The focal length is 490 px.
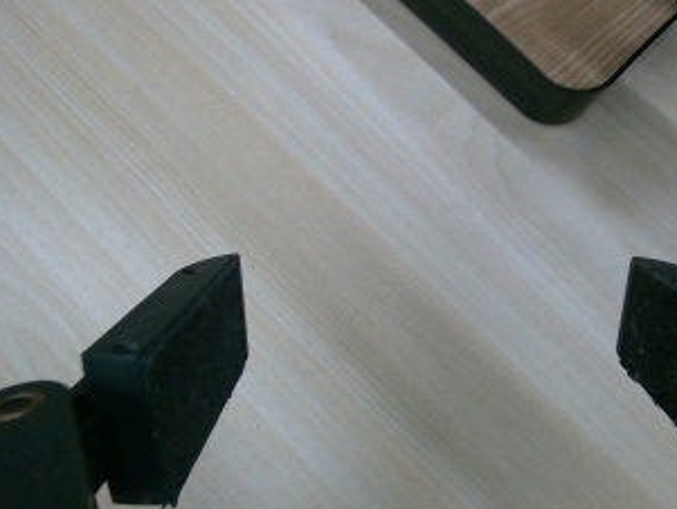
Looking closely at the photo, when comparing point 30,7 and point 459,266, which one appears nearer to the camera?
point 459,266

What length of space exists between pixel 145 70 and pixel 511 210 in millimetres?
171

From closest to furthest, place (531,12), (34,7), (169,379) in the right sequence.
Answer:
(169,379), (531,12), (34,7)

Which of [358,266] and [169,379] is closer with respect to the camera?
[169,379]

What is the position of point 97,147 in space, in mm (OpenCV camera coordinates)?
(-101, -45, 218)

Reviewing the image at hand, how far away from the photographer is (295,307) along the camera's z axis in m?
0.197

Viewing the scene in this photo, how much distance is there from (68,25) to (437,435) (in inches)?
9.39

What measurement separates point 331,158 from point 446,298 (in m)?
0.076

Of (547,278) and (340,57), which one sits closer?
(547,278)

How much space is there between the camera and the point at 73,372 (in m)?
0.198

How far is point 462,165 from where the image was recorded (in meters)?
0.203

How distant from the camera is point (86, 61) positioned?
228 millimetres

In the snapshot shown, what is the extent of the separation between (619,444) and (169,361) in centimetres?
17.7

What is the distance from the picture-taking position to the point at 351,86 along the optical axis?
21.5 cm

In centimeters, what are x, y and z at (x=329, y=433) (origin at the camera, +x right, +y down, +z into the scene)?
(-0.3, 6.7, 18.6)

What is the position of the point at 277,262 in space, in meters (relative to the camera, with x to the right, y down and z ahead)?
(-0.024, 0.003, 0.201)

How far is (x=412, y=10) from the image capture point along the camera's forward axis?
0.217m

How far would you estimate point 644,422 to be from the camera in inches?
6.95

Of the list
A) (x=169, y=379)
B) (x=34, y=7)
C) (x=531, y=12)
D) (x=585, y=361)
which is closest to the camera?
(x=169, y=379)

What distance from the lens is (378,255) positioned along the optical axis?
198 millimetres

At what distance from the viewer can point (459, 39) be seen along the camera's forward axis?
0.674ft

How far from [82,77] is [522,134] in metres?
0.194

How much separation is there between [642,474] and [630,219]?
0.100 meters
